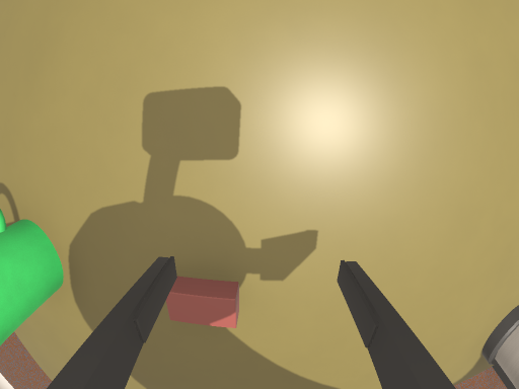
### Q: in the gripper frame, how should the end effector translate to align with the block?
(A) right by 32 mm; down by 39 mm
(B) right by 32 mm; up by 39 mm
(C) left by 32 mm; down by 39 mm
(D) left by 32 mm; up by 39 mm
C

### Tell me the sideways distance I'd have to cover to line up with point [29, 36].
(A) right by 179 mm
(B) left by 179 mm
B

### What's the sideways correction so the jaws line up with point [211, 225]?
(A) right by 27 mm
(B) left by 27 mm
B

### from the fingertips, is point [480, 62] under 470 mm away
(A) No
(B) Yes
B

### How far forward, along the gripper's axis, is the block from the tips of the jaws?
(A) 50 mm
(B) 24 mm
B

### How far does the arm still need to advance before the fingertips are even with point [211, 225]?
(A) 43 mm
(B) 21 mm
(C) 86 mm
A

